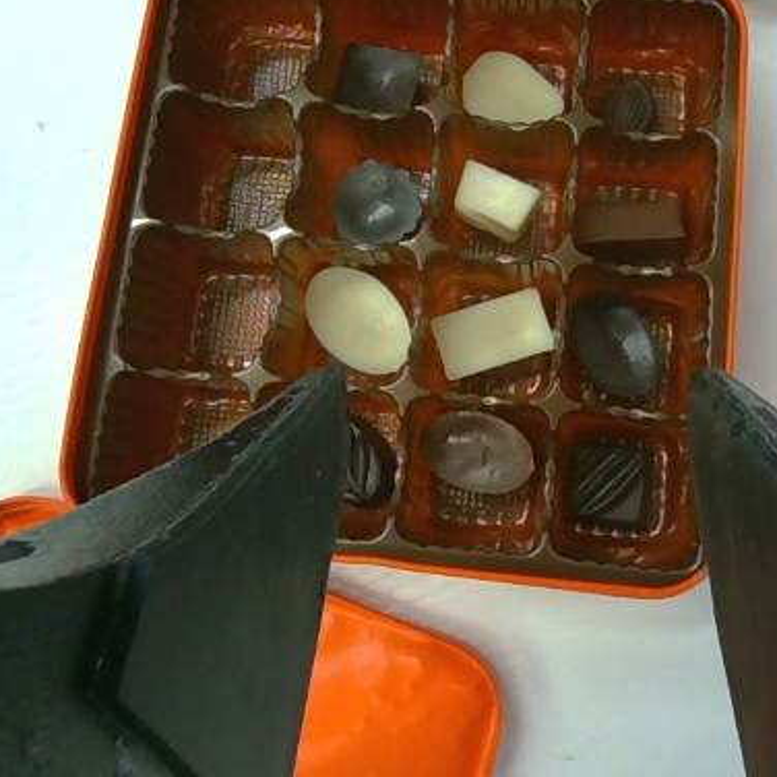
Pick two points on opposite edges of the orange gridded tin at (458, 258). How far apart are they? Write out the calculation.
Physical size ≈ 18.3 cm
Edge pixels: (108, 213), (735, 294)
Size in the image = sqrt((735 - 108)^2 + (294 - 213)^2) = 632 px
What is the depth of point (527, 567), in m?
0.243
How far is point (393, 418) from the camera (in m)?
0.285
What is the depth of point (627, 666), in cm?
28.5
